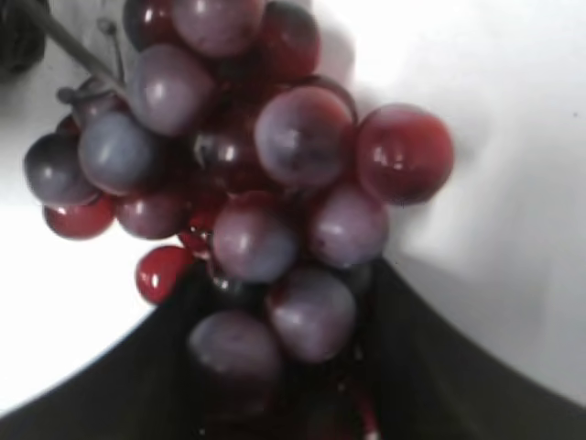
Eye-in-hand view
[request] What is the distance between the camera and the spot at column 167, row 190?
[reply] ~4.0 inches
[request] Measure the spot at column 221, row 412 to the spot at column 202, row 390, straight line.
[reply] ~0.3 inches
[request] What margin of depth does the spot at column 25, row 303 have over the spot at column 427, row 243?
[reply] ~1.2 inches
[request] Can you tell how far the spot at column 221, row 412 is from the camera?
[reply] ~3.4 inches
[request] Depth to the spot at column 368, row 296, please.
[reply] ~3.9 inches
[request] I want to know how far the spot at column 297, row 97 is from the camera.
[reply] ~3.2 inches
